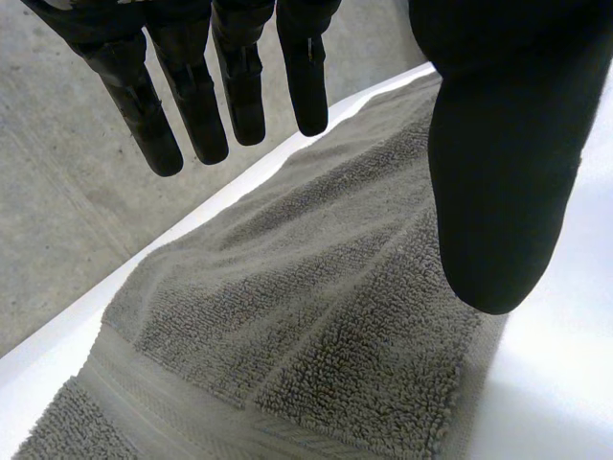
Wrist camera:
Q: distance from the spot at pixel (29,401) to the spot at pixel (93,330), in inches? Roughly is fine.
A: Looks like 4 in.
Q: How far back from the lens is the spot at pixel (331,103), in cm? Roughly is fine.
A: About 99 cm from the camera.
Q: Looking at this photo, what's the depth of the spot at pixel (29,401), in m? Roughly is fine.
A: The camera is 0.37 m from the spot at pixel (29,401).
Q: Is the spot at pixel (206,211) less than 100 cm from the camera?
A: Yes.
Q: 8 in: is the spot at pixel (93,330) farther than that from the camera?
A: Yes.
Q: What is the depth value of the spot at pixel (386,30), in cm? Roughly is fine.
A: The spot at pixel (386,30) sits about 117 cm away.
